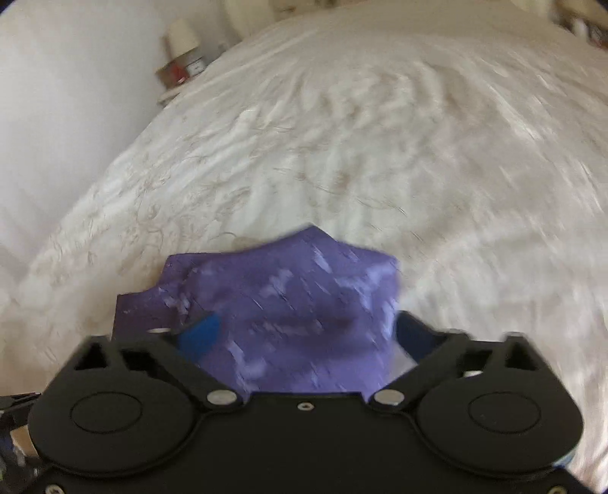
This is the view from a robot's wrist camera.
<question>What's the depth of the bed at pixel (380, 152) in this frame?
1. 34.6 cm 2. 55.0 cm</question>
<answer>1</answer>
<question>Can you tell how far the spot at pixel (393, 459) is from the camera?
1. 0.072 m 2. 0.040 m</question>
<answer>2</answer>
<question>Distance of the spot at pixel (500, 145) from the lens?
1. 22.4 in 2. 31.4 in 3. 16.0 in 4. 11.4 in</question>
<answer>4</answer>
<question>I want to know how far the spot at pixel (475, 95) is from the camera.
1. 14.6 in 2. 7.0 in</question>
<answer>1</answer>
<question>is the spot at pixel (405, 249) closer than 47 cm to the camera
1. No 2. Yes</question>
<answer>2</answer>
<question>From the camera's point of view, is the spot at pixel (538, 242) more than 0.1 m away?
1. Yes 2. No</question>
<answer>1</answer>
